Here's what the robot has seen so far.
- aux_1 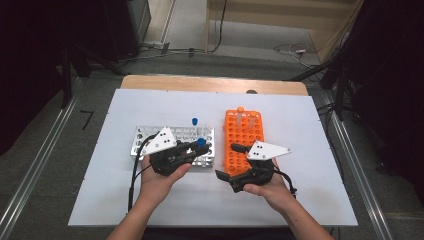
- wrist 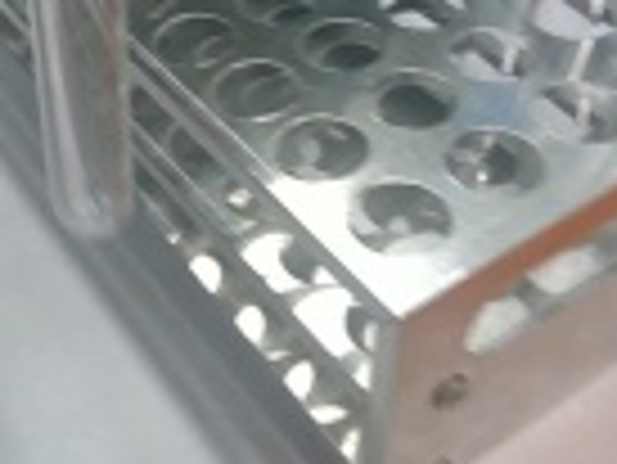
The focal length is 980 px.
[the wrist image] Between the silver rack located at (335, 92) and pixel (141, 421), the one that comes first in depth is the silver rack located at (335, 92).
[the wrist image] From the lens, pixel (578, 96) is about 20.7 centimetres away.
